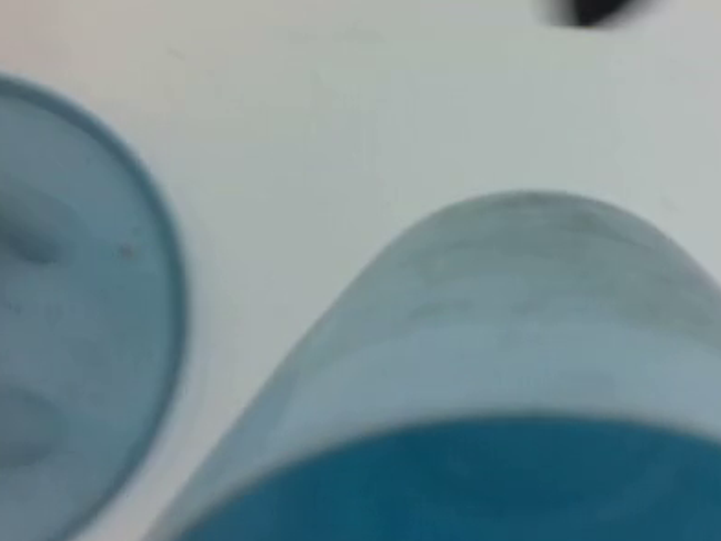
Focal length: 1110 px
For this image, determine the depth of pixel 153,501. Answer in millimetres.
Roughly 434 mm
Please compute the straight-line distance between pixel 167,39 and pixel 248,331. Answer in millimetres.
Roughly 131 mm
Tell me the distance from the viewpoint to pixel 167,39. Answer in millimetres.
Roughly 478 mm
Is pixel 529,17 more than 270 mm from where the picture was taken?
Yes
